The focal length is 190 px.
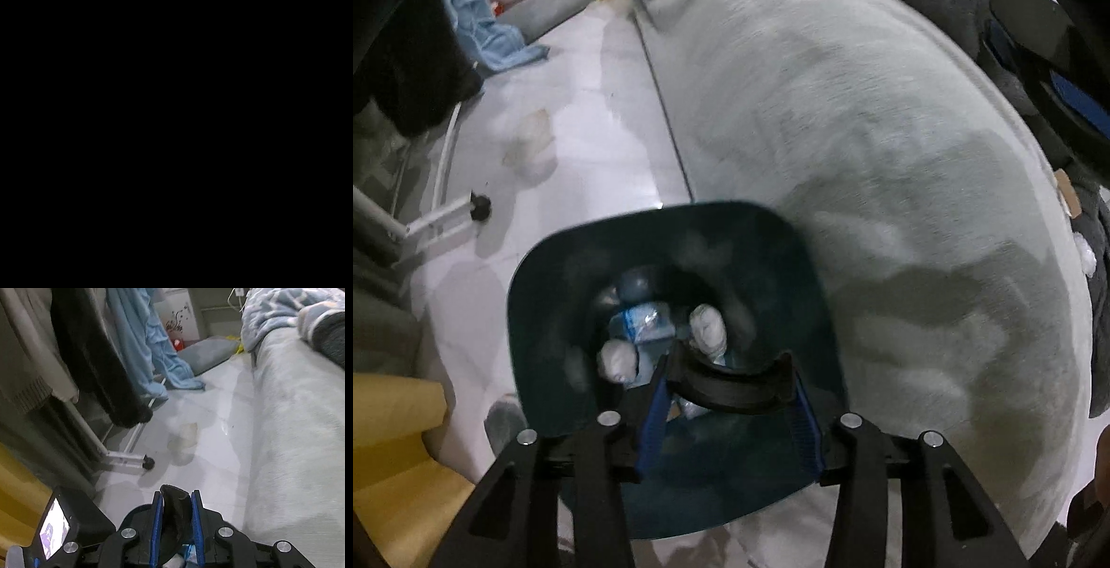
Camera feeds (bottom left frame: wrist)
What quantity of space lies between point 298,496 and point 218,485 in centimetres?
49.1

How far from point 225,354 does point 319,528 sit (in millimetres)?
1243

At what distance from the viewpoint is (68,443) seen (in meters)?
0.684

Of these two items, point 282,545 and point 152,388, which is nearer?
point 282,545

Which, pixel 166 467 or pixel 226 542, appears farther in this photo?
pixel 166 467

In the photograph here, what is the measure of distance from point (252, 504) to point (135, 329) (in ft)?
2.764

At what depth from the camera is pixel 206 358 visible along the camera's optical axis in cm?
115.2

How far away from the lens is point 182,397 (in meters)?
1.030

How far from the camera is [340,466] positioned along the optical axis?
4.97 inches

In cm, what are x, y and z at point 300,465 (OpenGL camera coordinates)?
(12.8, -3.5, -15.8)

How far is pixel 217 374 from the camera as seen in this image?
3.601ft

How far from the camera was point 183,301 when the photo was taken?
1.186m

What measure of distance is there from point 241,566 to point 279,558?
1.6 cm

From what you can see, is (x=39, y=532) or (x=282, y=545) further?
(x=39, y=532)

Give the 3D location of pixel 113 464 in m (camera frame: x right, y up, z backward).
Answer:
(-0.260, -0.157, -0.812)

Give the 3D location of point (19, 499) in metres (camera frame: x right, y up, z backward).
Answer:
(-0.466, -0.202, -0.413)

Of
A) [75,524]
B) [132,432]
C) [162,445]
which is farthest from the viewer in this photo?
[132,432]

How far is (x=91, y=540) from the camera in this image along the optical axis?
0.283ft

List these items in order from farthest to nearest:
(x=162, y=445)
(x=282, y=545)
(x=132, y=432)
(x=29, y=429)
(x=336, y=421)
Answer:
(x=132, y=432) > (x=162, y=445) > (x=29, y=429) > (x=336, y=421) > (x=282, y=545)

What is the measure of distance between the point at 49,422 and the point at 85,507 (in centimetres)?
63.6

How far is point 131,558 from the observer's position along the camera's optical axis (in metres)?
0.061

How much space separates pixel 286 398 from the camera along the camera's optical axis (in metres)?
0.239

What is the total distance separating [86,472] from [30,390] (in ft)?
1.782
